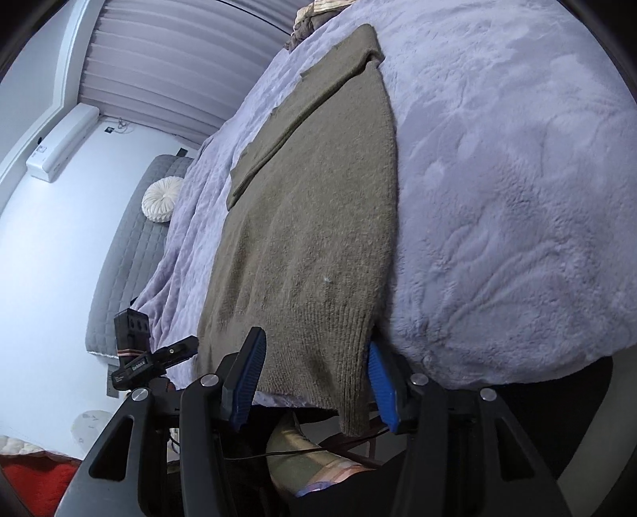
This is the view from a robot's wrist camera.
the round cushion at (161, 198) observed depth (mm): 1346
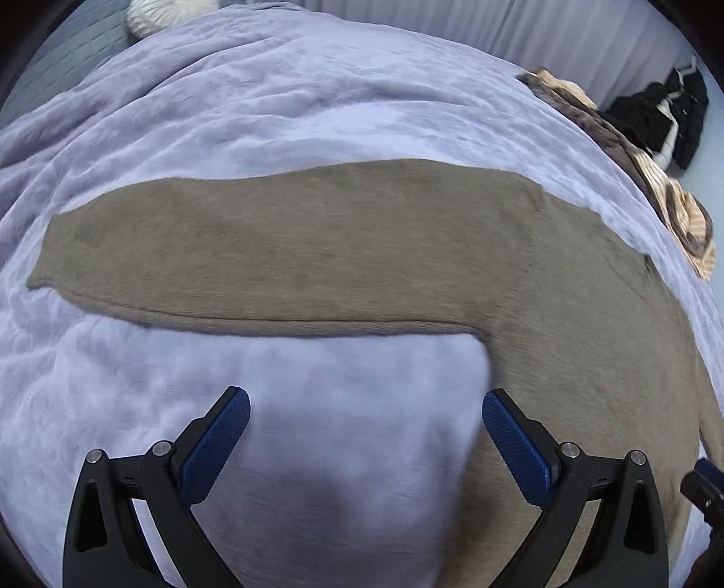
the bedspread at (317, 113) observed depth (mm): 271
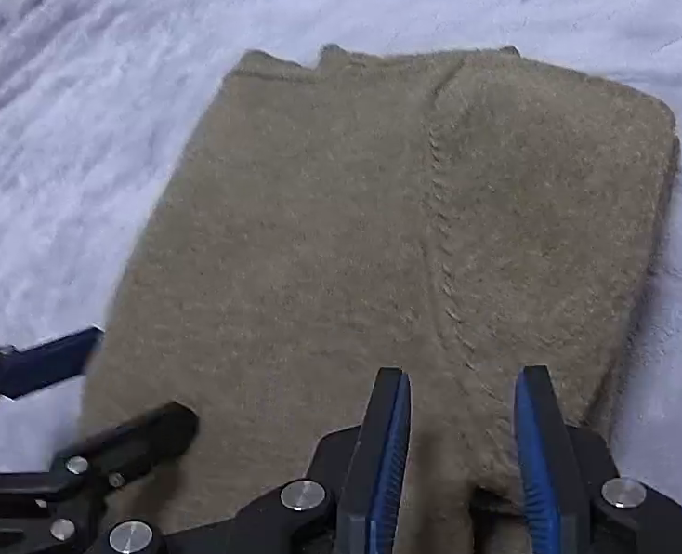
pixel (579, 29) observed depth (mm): 265
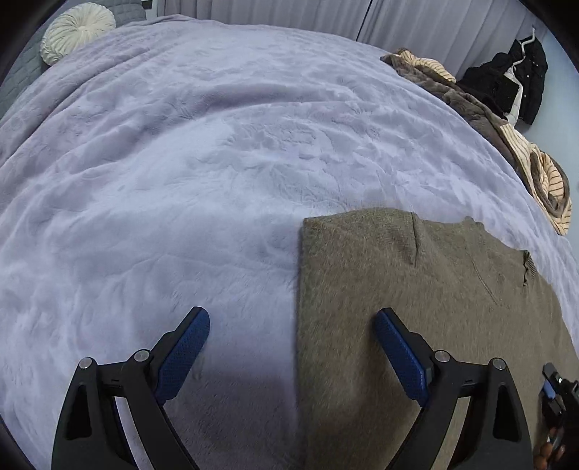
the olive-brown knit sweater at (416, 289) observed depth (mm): 126
